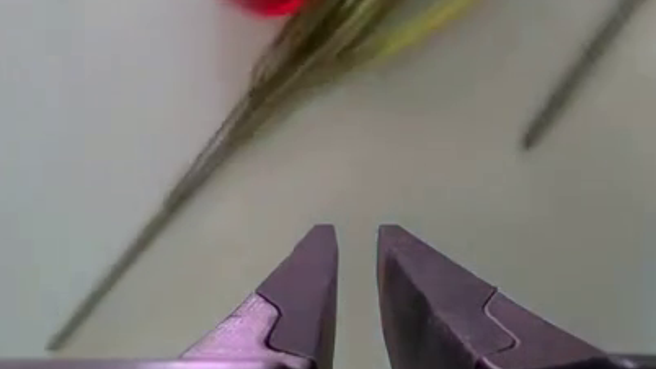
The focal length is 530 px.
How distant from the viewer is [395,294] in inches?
3.48

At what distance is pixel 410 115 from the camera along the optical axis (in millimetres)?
213

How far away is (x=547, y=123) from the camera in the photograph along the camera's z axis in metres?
0.201

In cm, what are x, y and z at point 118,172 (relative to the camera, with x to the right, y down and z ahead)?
(-9.6, -0.6, 24.0)

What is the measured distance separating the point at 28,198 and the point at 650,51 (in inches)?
10.70

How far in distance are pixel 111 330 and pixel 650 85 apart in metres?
0.242

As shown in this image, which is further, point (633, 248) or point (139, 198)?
point (139, 198)

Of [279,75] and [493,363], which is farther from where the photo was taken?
[279,75]

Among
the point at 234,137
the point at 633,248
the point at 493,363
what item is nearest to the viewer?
the point at 493,363

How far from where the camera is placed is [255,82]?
22.4 cm

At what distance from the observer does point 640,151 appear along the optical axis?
193 millimetres

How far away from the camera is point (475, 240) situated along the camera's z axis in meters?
0.202

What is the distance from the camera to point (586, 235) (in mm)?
194

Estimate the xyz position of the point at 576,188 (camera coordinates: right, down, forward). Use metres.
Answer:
(0.092, 0.001, 0.197)

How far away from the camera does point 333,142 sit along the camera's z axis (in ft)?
0.723

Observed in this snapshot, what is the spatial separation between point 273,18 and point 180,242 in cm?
10.6

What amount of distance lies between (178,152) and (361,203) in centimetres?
8.5

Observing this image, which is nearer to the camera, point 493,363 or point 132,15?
point 493,363

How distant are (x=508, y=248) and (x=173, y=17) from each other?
17.3 cm

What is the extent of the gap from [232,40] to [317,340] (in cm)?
18.9

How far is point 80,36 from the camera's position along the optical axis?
0.244m

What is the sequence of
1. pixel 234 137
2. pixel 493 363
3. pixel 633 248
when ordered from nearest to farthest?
pixel 493 363
pixel 633 248
pixel 234 137

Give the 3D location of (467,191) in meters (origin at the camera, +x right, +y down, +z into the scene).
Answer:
(0.054, 0.003, 0.206)
